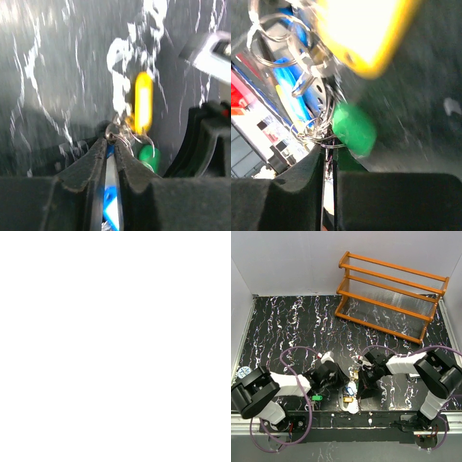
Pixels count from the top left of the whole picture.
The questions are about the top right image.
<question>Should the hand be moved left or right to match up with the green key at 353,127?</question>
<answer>Pretty sure it's right.</answer>
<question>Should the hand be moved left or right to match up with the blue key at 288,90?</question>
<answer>Pretty sure it's left.</answer>
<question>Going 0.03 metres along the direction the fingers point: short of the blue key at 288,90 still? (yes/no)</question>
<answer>No.</answer>
